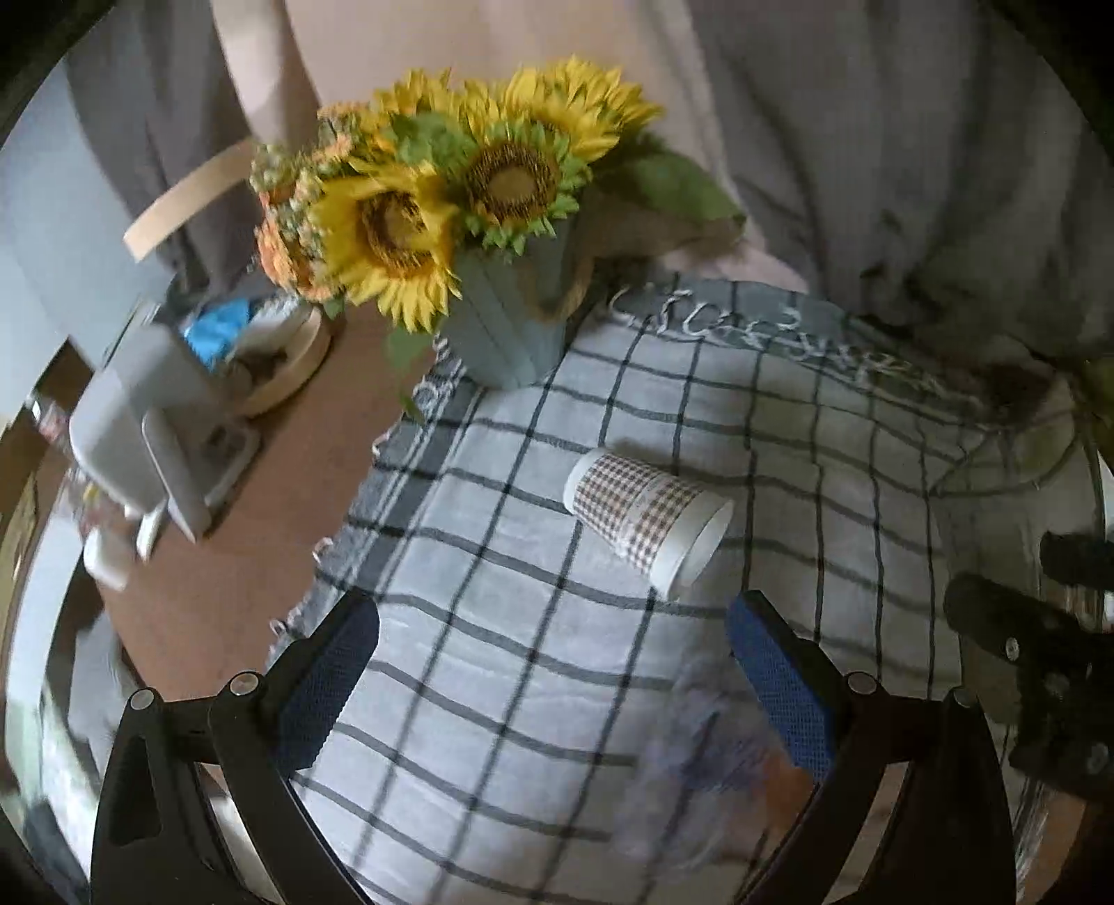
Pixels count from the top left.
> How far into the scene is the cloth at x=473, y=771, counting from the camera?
It's roughly 8.6 in from the lens.
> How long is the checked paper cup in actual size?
4.1 in end to end.
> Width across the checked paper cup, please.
Close to 2.3 in.
